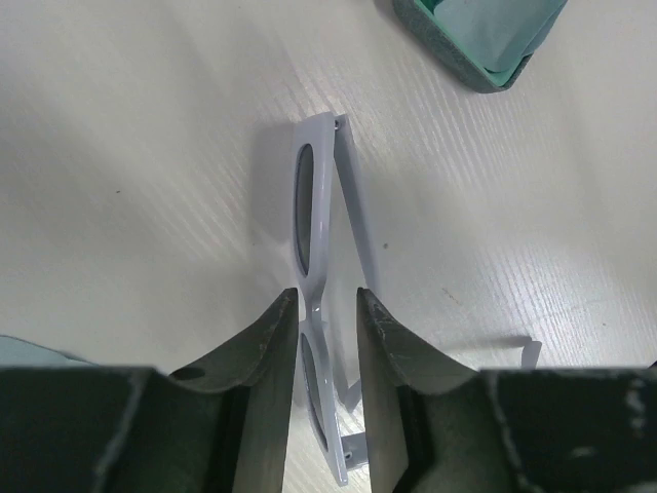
**gripper has to go right for the light blue cloth at column 498, row 31? Format: JSON**
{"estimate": true}

**Suppose you drive the end effector forward by 0.2 m. Would you still come up short of the light blue cloth at column 498, row 31? Format: JSON**
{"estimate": false}

